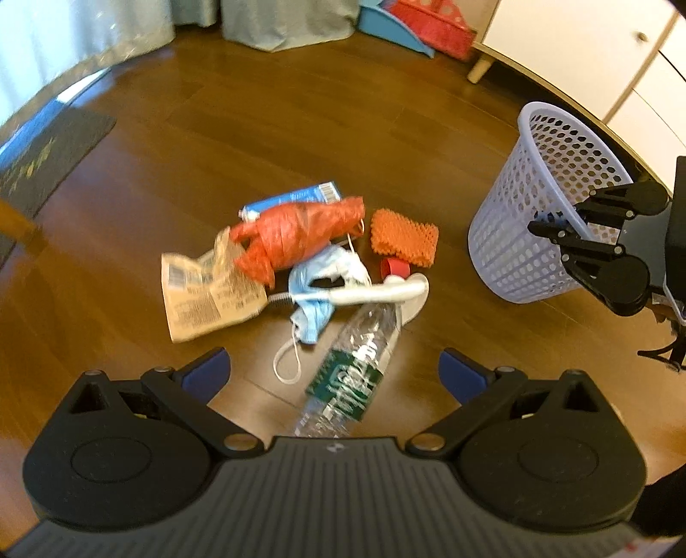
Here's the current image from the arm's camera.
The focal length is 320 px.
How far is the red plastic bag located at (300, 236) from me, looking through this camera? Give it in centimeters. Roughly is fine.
about 34 cm
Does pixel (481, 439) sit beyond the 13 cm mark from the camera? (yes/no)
no
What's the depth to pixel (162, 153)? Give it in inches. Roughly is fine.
about 18 in
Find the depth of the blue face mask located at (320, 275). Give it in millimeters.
about 357 mm
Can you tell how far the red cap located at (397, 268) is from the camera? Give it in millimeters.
about 390 mm
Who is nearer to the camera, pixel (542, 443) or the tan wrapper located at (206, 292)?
pixel (542, 443)
